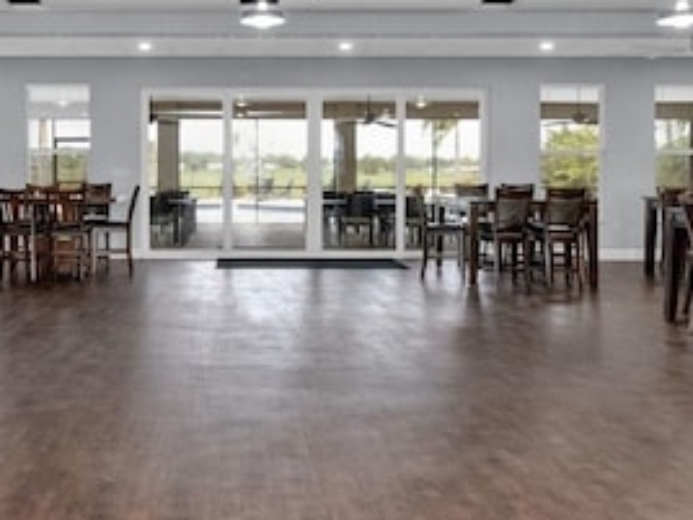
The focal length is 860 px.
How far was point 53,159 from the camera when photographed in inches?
423

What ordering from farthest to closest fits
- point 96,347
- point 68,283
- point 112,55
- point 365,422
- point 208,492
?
point 112,55 → point 68,283 → point 96,347 → point 365,422 → point 208,492

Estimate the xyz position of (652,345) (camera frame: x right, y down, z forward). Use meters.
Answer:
(1.93, 0.52, 6.07)

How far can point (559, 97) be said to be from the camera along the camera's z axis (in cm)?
1170

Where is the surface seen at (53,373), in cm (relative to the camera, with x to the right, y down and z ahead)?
(-165, 64, 470)

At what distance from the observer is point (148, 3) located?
8.41 m

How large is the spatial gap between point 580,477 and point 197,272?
6388mm

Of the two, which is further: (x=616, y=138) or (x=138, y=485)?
(x=616, y=138)

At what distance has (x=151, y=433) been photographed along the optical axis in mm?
3745

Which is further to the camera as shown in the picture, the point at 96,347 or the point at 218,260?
the point at 218,260

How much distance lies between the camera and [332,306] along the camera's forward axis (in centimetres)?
729

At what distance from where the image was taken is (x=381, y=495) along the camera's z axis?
3207 mm

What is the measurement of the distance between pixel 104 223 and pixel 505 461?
270 inches

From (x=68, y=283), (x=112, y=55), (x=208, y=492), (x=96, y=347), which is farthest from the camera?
(x=112, y=55)

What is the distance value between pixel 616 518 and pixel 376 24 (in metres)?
6.95

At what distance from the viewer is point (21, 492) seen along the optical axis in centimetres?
301

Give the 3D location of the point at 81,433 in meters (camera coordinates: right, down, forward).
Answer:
(-1.16, 0.76, 3.70)

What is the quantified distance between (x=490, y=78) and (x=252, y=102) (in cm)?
310

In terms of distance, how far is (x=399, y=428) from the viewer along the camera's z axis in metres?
4.01

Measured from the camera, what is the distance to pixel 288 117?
11192 mm

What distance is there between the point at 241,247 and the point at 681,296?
5.49 m

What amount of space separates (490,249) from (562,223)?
96.2 inches

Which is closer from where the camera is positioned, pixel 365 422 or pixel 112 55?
pixel 365 422
